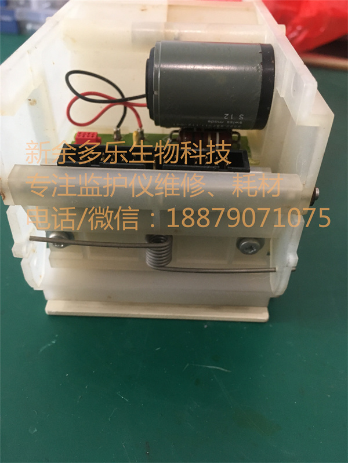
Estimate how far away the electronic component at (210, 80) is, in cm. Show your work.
Endpoints: (145, 85), (273, 85)
True span ≈ 3.5 cm
Span in pixels = 273 - 145 = 128 px
Focal length ≈ 390 px
Distance = focal length × true span / span in pixels = 390 × 3.5 / 128 = 10.7 cm
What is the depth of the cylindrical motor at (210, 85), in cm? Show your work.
Endpoints: (145, 83), (274, 83)
True span ≈ 3.6 cm
Span in pixels = 274 - 145 = 129 px
Distance = focal length × true span / span in pixels = 390 × 3.6 / 129 = 10.9 cm
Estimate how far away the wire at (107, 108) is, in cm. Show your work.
Endpoints: (68, 104), (146, 107)
True span ≈ 2.2 cm
Span in pixels = √((146 - 68)² + (107 - 104)²) = 78 px
Distance = focal length × true span / span in pixels = 390 × 2.2 / 78 = 11.0 cm
